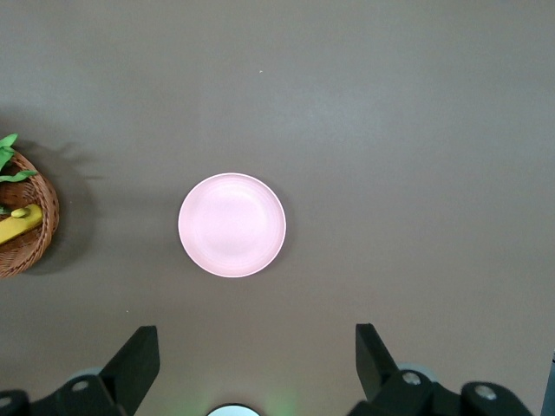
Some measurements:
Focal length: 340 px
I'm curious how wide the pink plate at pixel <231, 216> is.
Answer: about 19.8 centimetres
